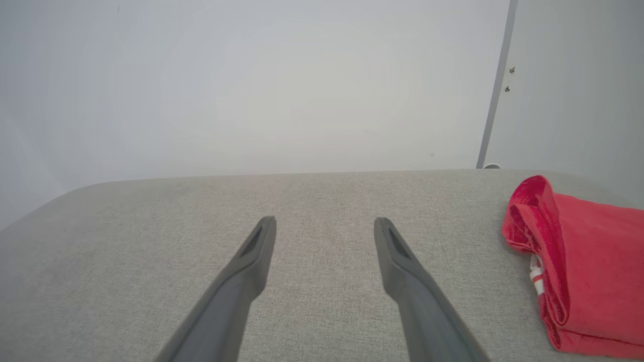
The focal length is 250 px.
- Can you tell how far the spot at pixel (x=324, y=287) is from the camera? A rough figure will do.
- ~23 centimeters
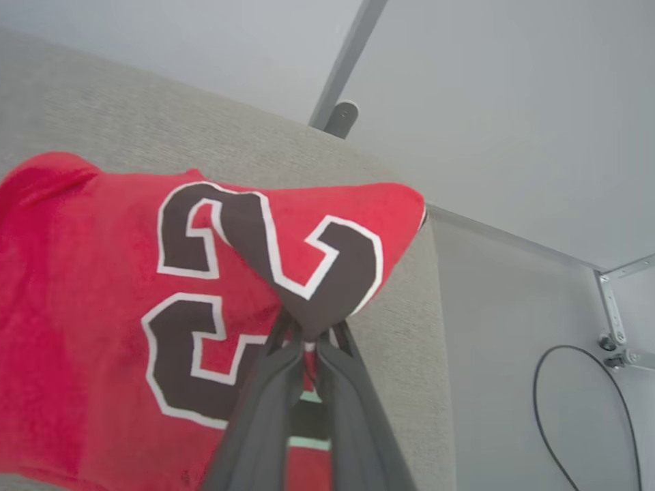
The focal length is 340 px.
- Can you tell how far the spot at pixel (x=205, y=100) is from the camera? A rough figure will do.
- ~31 centimeters
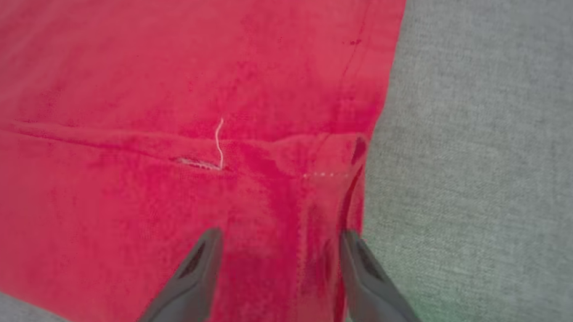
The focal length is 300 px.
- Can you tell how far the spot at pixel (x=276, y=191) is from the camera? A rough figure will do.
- ~12 centimeters
